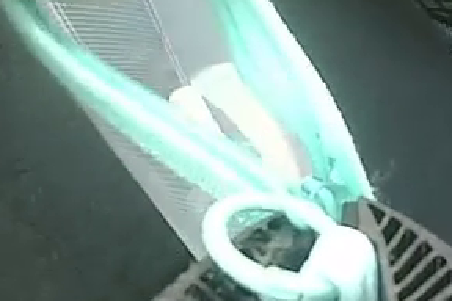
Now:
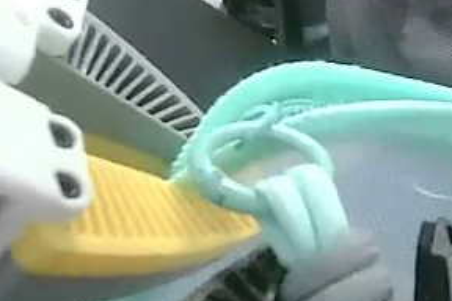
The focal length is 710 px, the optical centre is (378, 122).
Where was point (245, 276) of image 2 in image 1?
on the gripper
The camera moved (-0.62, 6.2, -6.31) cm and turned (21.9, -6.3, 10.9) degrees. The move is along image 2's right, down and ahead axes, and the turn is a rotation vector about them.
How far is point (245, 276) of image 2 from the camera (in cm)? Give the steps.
Match in image 1: it moves with the camera, so can't triangulate
Depth ≈ 11.2 cm
